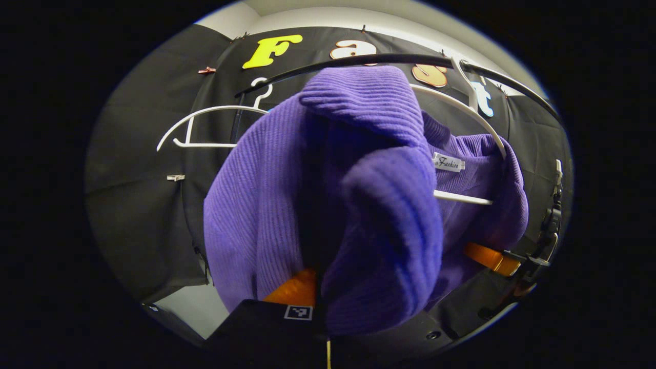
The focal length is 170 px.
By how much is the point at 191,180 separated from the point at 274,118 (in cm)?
90.1

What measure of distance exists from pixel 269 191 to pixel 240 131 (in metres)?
0.730

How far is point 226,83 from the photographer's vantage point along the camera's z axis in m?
0.584

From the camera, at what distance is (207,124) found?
0.614m

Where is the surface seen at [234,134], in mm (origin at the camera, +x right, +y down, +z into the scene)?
(-250, -164, 370)

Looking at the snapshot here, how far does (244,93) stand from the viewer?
32.6 cm

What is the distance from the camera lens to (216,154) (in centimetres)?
64.3

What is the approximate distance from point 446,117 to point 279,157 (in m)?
0.760

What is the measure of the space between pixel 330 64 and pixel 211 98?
0.848m

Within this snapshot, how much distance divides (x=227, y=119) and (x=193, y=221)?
66.3 centimetres

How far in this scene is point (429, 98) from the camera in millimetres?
500

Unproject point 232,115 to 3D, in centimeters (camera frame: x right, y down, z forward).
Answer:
(-45.0, -39.5, 61.8)

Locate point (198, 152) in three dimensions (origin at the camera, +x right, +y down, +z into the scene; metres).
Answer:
(-0.662, -0.202, 0.631)

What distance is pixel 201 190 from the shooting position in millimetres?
670

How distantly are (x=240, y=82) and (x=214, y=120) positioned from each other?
0.854 feet

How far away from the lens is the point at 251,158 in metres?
0.087

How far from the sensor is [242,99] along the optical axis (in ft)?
1.110

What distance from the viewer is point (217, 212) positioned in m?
0.092
